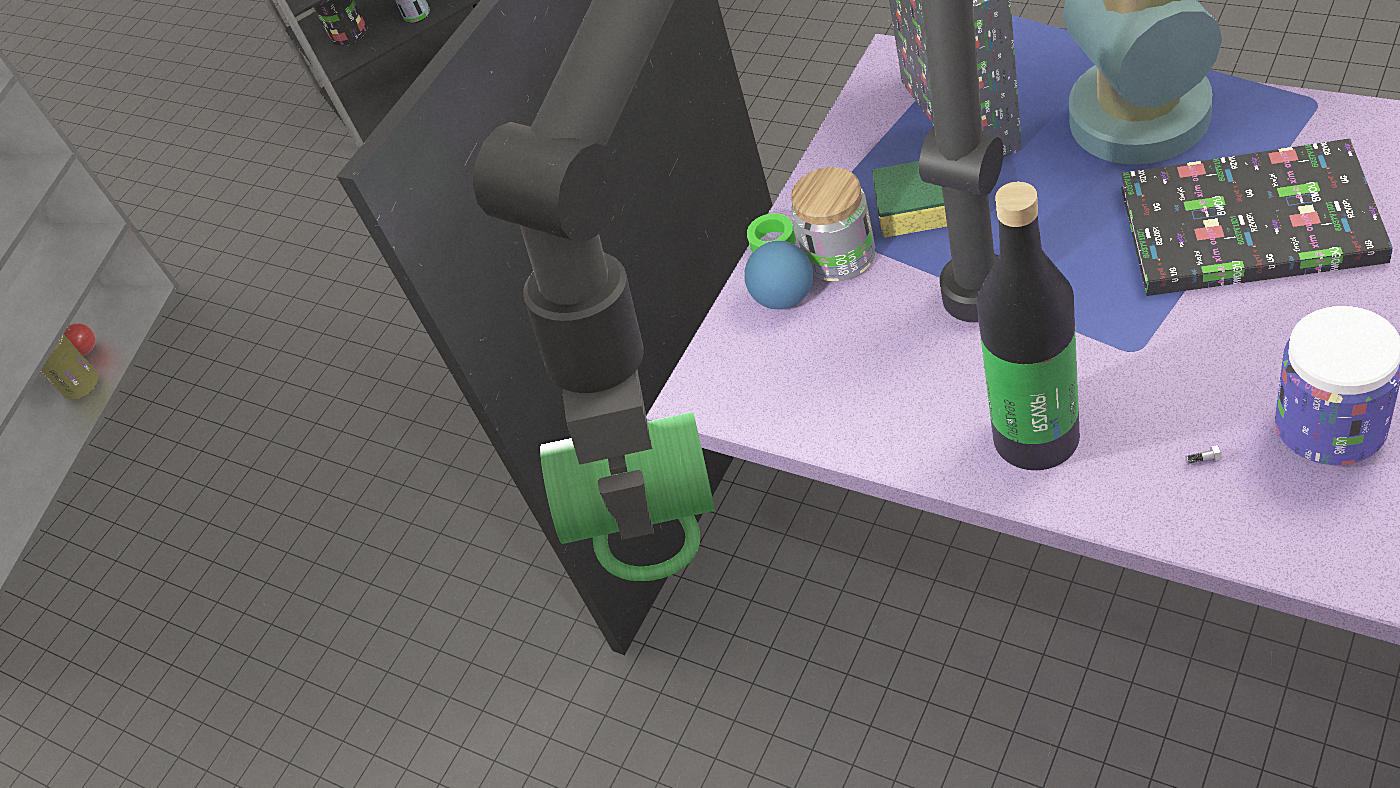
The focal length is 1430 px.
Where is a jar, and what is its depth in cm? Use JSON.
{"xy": [1338, 385], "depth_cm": 111.6}
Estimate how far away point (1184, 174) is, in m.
1.405
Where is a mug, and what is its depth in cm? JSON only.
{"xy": [665, 490], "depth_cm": 90.7}
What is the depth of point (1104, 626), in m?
1.827
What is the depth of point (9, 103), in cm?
233.4
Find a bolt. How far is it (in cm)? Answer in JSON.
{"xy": [1205, 455], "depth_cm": 121.9}
